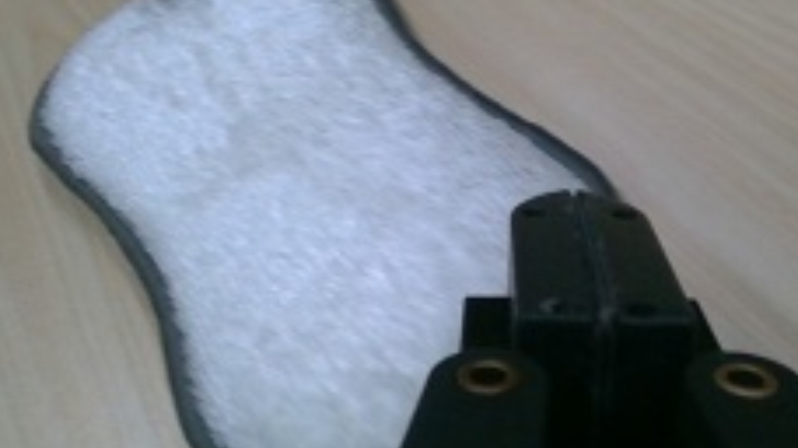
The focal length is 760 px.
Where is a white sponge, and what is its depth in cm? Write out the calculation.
Location: (302, 176)
Edges: (161, 331), (412, 43)
Span in the image = sqrt((412 - 161)^2 + (331 - 43)^2) = 382 px
Real span: about 9.0 cm
Depth = focal length * real span / span in the image = 760 * 9.0 / 382 = 17.9 cm
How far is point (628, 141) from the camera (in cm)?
18.4
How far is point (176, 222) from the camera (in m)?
0.171
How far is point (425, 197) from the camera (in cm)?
16.3
